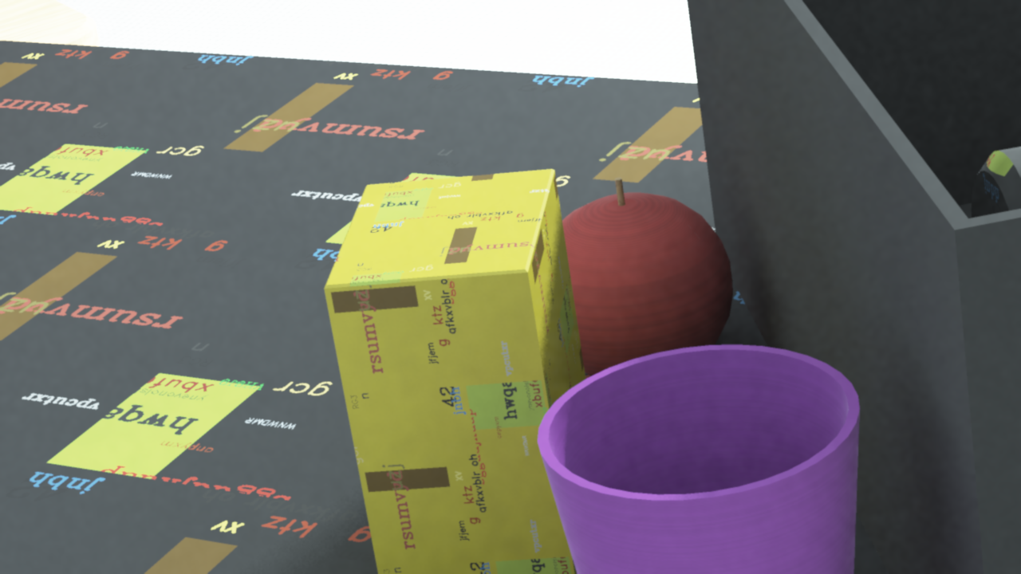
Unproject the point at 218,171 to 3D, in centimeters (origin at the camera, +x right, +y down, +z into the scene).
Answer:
(-13.3, -5.3, 128.0)

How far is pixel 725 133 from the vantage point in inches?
41.18

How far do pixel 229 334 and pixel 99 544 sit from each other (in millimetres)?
162

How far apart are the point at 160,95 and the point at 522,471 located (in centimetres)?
56.6

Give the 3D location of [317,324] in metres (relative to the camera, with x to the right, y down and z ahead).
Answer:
(-0.077, 0.015, 1.117)

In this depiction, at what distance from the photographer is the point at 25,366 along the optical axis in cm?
112.0

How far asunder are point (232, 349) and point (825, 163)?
0.33 metres

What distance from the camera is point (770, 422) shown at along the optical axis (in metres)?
0.80

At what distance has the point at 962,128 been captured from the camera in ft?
3.64

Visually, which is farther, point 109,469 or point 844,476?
point 109,469

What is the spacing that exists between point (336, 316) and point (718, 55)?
238 mm

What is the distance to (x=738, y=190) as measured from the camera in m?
1.04

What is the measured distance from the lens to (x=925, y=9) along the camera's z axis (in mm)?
1088

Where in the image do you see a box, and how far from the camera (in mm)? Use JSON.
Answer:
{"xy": [457, 369], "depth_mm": 855}

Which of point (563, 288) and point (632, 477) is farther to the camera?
point (563, 288)

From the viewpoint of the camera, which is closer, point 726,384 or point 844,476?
point 844,476

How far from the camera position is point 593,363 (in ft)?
3.31

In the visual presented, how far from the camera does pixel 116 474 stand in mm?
1024
